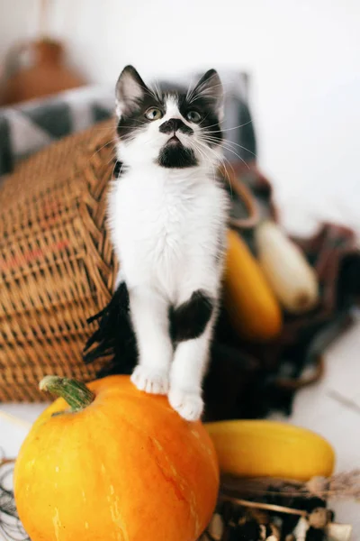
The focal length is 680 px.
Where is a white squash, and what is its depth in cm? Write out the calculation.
Pixel: (286, 269)
Edges: (261, 223), (309, 309)
Size in the image = √((309 - 261)² + (309 - 223)²) = 98 px
True size ≈ 14.3 cm
Depth = focal length · true size / size in the image = 680 · 14.3 / 98 = 99.2 cm
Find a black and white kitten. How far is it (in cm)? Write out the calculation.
Pixel: (171, 231)
Edges: (166, 93), (184, 417)
Size in the image = √((184 - 166)² + (417 - 93)²) = 324 px
True size ≈ 29.4 cm
Depth = focal length · true size / size in the image = 680 · 29.4 / 324 = 61.7 cm
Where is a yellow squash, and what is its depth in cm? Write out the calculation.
Pixel: (270, 450)
Edges: (212, 440), (334, 460)
Size in the image = √((334 - 212)² + (460 - 440)²) = 124 px
True size ≈ 12.3 cm
Depth = focal length · true size / size in the image = 680 · 12.3 / 124 = 67.5 cm
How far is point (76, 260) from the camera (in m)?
0.660
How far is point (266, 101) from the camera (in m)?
1.280
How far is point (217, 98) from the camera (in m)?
0.601
